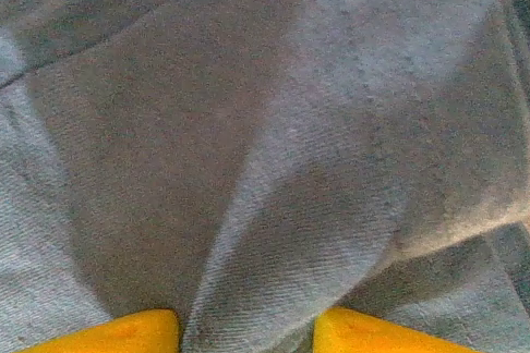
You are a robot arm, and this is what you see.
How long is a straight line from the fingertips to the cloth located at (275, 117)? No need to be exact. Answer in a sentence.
The separation between the fingertips and the cloth located at (275, 117) measures 5 cm.
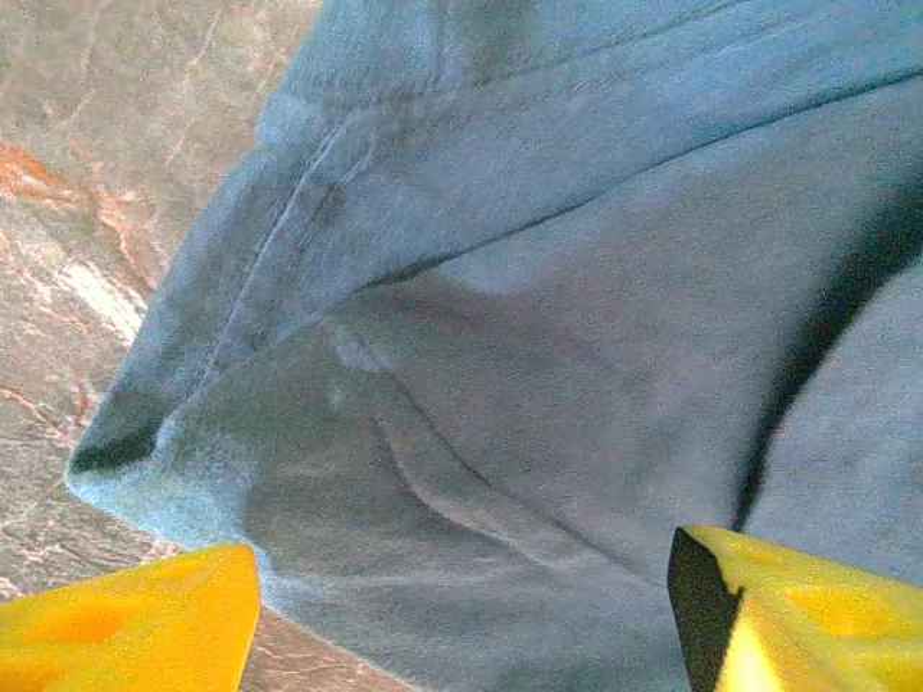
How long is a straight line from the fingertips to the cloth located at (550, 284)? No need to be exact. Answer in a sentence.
The separation between the fingertips and the cloth located at (550, 284) measures 5 cm.
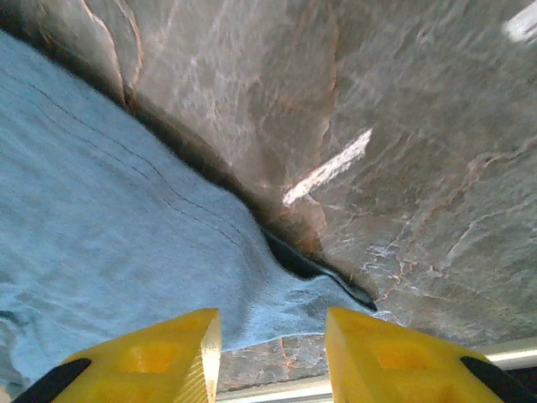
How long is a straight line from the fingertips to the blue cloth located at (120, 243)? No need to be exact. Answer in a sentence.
The separation between the fingertips and the blue cloth located at (120, 243) measures 8 cm.
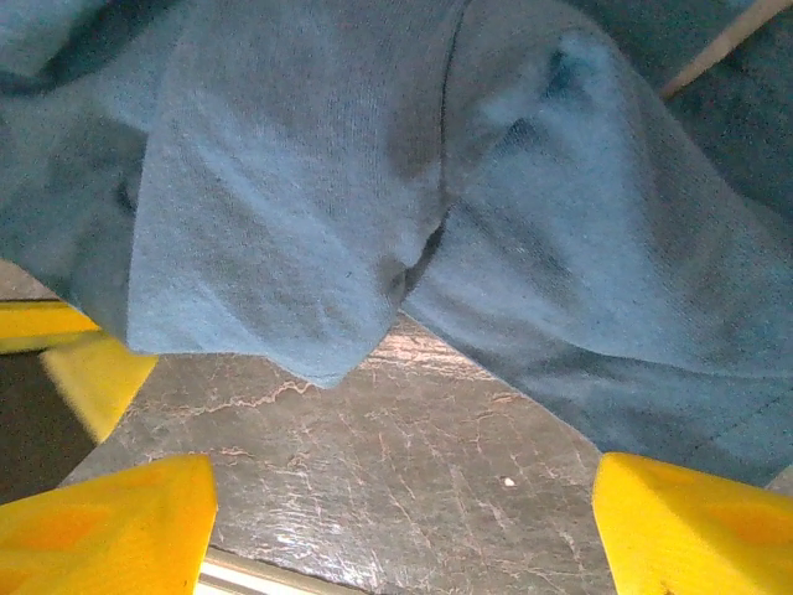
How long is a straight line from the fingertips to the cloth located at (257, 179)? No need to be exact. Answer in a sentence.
The separation between the fingertips and the cloth located at (257, 179) measures 7 cm.
